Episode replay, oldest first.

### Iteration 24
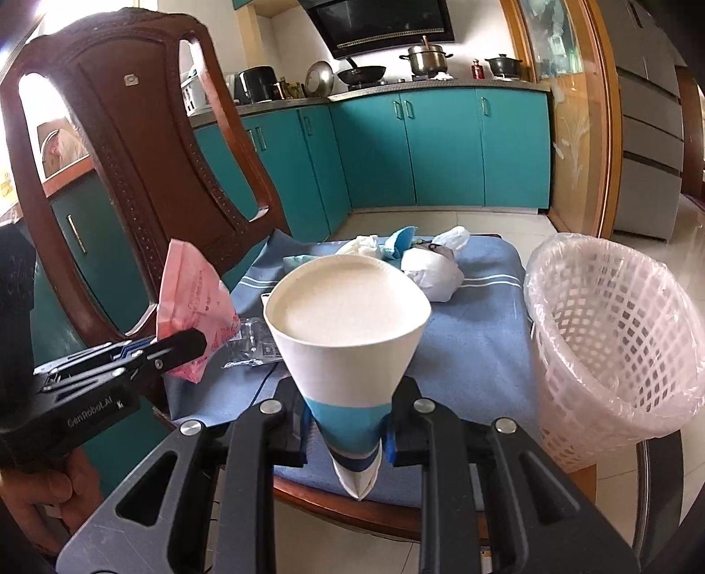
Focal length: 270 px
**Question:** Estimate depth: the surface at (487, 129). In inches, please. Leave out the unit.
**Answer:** 44.8


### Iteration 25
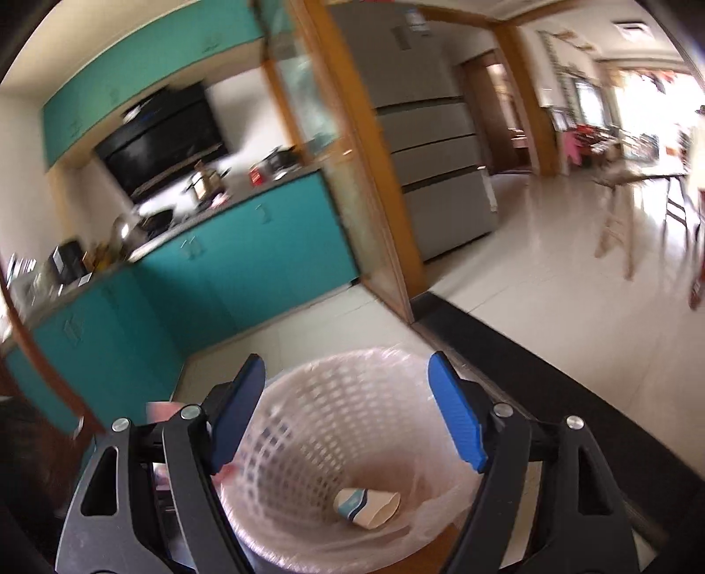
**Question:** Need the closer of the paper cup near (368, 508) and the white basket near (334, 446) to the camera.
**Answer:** paper cup

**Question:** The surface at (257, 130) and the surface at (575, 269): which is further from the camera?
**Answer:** surface at (257, 130)


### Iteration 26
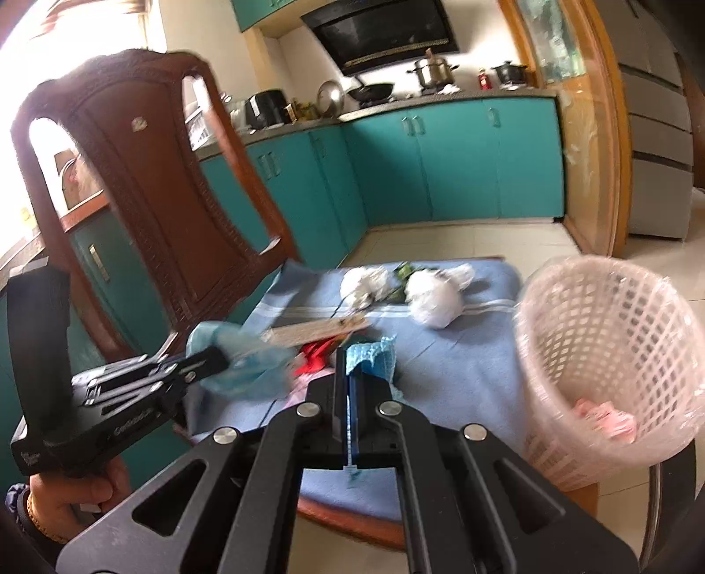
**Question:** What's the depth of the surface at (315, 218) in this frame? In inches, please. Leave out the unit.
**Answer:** 48.1

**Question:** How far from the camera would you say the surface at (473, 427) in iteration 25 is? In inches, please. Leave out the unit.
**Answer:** 2.7


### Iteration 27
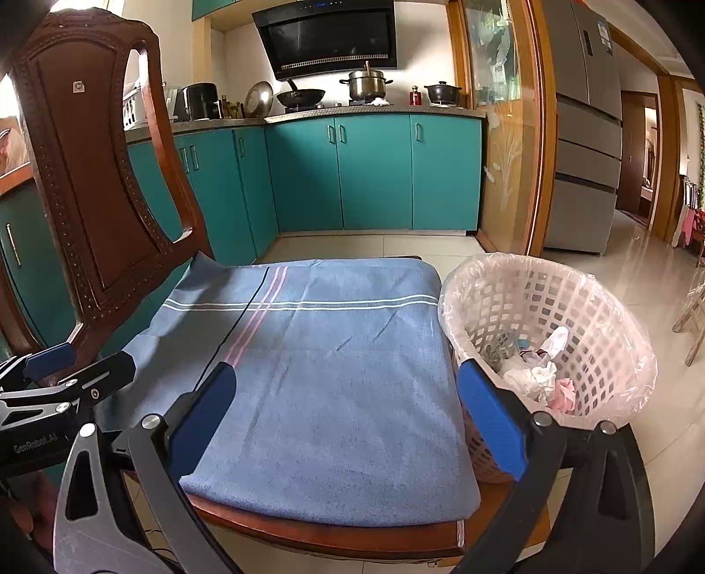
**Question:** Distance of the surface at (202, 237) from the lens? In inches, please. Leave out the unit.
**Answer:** 17.8

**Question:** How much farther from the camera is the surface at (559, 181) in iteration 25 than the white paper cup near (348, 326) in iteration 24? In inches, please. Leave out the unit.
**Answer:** 92.3

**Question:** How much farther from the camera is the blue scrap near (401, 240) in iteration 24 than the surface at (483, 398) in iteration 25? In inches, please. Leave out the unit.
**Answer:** 8.7

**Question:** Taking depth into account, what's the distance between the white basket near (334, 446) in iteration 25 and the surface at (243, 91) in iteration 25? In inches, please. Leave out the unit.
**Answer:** 87.3

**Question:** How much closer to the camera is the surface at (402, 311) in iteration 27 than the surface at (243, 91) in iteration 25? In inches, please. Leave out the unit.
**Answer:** 47.6

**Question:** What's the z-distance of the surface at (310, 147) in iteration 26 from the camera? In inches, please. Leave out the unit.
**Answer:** 46.0

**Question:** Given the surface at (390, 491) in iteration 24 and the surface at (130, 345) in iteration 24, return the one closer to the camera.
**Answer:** surface at (130, 345) in iteration 24

